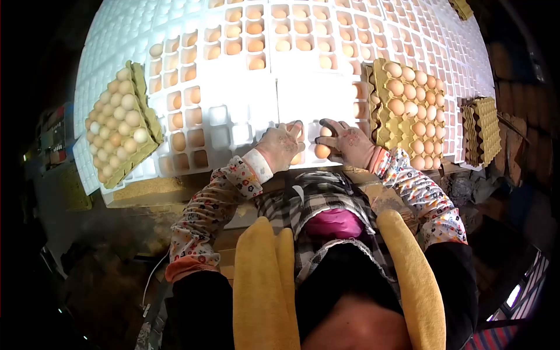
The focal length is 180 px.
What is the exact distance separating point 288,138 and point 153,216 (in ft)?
4.953

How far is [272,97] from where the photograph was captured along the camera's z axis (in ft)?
1.368

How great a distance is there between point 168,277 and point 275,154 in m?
0.281

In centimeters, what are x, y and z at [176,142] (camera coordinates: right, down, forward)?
(-30.8, -9.4, 39.3)

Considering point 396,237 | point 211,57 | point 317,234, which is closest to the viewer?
point 396,237

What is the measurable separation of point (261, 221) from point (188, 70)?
43.7cm

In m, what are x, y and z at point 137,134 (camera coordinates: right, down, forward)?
(-0.367, -0.102, 0.293)

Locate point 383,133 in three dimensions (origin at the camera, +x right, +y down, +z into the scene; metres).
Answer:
(0.222, -0.108, 0.389)

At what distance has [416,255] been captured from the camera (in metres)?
0.168

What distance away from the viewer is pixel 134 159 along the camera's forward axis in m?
0.335

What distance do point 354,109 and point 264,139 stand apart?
0.865ft

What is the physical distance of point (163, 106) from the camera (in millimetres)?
356

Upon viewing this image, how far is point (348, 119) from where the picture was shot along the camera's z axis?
17.25 inches

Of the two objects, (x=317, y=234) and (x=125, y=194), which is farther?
(x=125, y=194)

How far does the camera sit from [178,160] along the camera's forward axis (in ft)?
1.329

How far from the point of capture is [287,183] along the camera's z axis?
1.534 feet

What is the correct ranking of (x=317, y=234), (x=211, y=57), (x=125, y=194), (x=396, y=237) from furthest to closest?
(x=125, y=194) → (x=211, y=57) → (x=317, y=234) → (x=396, y=237)

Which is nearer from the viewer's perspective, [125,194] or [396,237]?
[396,237]

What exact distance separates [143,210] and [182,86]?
4.496ft

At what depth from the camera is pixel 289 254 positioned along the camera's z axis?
0.202 metres

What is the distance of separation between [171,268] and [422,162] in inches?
24.06

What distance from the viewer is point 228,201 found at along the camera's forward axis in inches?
11.06
